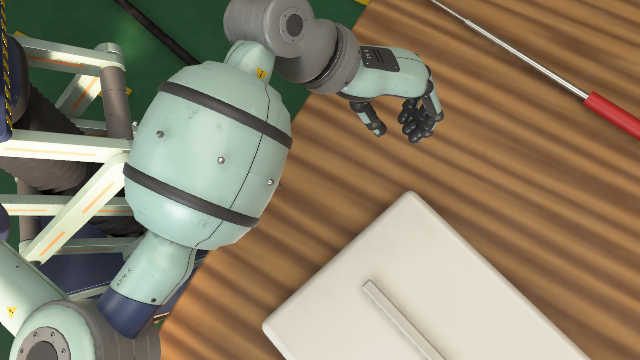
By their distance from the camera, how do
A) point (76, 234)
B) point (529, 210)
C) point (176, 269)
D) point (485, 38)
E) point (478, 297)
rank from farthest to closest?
point (76, 234) → point (485, 38) → point (529, 210) → point (478, 297) → point (176, 269)

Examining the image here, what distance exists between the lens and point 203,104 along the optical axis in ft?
1.303

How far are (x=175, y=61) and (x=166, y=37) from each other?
0.089m

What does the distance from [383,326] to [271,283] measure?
17.5cm

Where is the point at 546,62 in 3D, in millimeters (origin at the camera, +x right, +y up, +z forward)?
(370, 192, 896)

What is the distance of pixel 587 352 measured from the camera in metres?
0.735

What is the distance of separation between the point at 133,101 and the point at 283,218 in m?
1.211

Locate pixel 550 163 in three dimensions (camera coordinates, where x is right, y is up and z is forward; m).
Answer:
(0.351, 0.025, 0.834)

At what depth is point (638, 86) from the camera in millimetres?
867

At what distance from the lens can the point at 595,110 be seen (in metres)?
0.843

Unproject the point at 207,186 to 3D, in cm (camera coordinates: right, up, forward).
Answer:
(-8.2, -0.5, 39.8)

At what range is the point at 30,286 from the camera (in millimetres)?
477

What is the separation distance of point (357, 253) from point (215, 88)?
437mm

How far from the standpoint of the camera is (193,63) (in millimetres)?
1849

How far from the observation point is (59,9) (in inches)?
79.64

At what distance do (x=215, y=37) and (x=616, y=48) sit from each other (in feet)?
4.466

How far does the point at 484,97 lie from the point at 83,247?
973 millimetres

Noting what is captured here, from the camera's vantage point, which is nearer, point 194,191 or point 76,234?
point 194,191

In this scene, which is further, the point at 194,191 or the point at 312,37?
the point at 312,37

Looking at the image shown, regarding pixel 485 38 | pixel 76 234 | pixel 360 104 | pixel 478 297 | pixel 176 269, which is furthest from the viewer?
pixel 76 234

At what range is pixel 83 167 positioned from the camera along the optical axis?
3.583 feet

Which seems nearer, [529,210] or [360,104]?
[360,104]

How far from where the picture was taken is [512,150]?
0.847 metres
